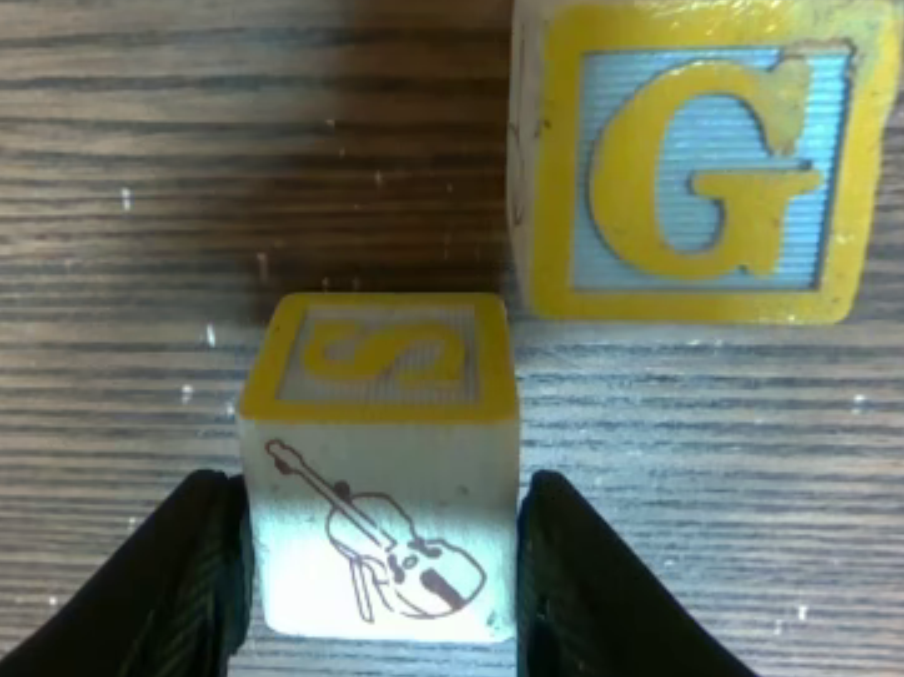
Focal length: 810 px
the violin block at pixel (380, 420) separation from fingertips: 17 mm.
